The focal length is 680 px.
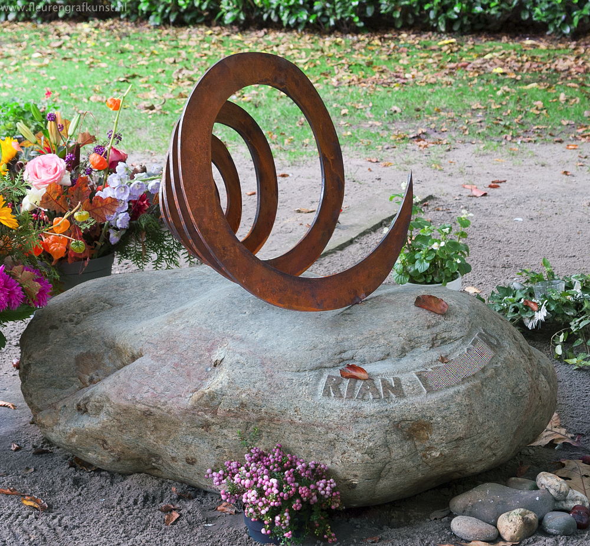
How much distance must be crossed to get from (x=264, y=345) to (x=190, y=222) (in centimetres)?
59

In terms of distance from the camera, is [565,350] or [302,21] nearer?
[565,350]

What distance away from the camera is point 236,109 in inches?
131

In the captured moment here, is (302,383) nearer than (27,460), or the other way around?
(302,383)

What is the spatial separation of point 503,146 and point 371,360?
589 cm

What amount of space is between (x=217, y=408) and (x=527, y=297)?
2.37m

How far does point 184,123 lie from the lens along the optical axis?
2.64 meters

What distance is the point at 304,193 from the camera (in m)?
6.52

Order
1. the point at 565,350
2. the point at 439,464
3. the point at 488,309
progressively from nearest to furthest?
the point at 439,464 → the point at 488,309 → the point at 565,350

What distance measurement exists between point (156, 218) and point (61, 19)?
12.5 meters

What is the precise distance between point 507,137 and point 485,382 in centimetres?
615

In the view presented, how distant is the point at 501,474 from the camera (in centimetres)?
295

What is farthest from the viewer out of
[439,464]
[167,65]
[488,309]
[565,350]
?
[167,65]

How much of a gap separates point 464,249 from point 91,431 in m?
2.42

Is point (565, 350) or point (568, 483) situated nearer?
point (568, 483)

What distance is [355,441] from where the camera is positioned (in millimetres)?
2445

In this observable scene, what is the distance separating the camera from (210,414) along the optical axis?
2.61 metres

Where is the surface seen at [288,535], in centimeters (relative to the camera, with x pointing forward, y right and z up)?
(242, -2, -94)

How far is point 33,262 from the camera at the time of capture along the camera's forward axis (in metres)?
3.41

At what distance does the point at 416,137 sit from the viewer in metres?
8.24

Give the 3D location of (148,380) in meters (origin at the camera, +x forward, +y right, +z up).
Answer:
(2.74, -0.59, -0.44)

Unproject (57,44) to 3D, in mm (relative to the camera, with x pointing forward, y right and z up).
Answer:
(12773, -4481, 4309)

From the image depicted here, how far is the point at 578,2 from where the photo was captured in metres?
11.3
